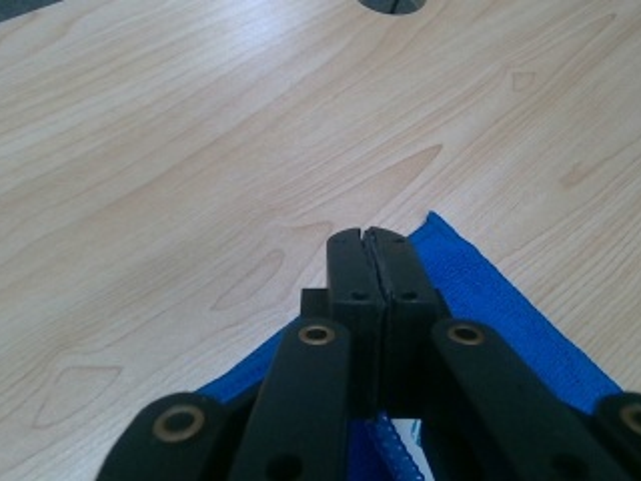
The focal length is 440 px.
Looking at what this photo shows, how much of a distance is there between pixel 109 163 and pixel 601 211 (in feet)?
0.755

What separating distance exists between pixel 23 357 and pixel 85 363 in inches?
0.85

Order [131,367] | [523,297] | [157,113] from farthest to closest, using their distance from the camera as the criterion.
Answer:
1. [157,113]
2. [523,297]
3. [131,367]

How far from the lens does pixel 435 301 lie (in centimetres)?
8.3

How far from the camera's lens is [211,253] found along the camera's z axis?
177mm

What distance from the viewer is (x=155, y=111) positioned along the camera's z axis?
20.5 centimetres

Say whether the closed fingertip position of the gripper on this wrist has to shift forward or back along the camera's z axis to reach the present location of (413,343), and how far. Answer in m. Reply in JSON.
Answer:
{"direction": "back", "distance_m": 0.031}

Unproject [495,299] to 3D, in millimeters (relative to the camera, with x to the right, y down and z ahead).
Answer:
(72, 24, 179)

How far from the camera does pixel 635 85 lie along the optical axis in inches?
9.86

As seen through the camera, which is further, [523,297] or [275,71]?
[275,71]

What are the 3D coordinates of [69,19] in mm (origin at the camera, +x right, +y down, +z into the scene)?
(-131, -115, 224)

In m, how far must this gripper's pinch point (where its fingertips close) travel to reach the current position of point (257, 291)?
0.070

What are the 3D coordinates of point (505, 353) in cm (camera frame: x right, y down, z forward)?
(2.9, 1.8, 6.9)

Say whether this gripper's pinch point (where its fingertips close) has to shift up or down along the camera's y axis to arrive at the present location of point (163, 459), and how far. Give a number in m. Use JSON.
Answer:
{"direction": "down", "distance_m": 0.019}

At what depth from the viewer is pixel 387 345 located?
8.3 centimetres

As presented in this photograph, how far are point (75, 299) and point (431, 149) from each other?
169 mm

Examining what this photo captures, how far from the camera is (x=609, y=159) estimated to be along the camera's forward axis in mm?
223

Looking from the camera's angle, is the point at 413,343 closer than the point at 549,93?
Yes

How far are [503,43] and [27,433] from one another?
0.965 feet

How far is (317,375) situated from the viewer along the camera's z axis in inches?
2.51

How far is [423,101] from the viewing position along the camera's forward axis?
8.91 inches

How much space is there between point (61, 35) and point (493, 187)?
9.01 inches

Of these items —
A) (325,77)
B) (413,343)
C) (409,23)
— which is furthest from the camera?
(409,23)

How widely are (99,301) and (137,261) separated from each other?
0.020 metres

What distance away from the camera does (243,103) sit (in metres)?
0.213

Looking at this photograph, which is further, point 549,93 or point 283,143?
point 549,93

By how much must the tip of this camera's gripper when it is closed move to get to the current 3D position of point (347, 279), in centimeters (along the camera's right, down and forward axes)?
(-0.4, 0.1, -2.3)
